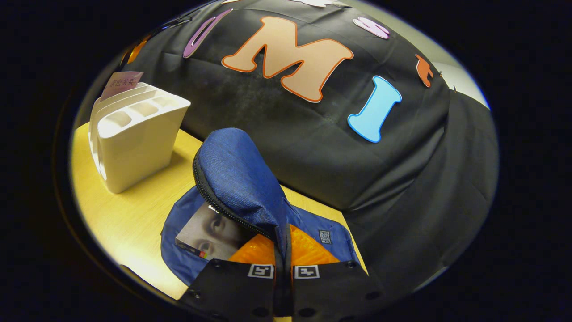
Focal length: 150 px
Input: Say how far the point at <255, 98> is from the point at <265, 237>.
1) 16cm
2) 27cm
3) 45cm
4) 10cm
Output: 3
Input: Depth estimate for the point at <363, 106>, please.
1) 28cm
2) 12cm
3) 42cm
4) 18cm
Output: 3
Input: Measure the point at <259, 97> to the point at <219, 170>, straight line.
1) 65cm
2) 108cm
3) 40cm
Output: 3
